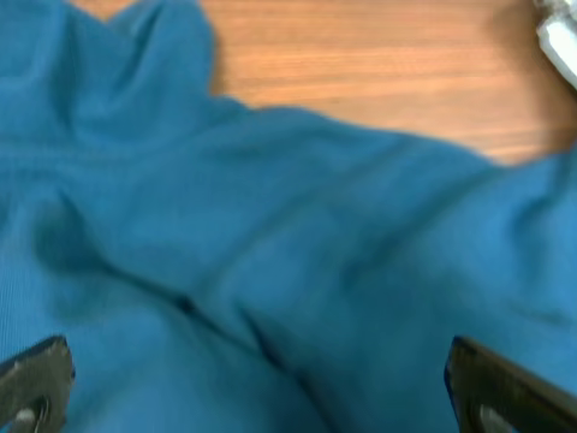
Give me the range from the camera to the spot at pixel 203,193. The spot at pixel 203,193 sits about 23.8 cm away.
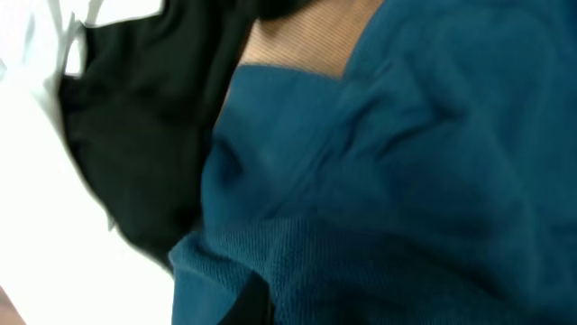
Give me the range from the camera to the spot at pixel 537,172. The spot at pixel 537,172 sits about 16.7 cm away.
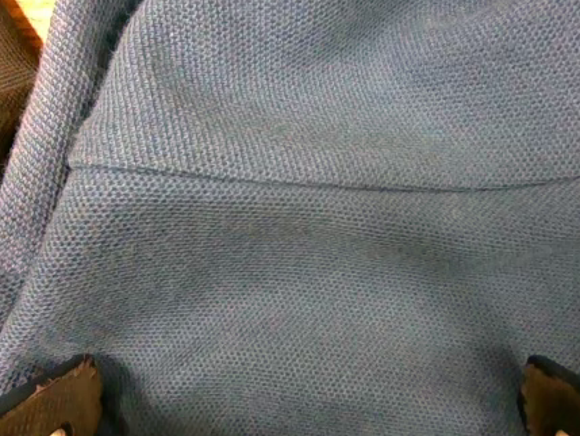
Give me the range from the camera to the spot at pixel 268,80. The spot at pixel 268,80 sits about 9.9 cm away.
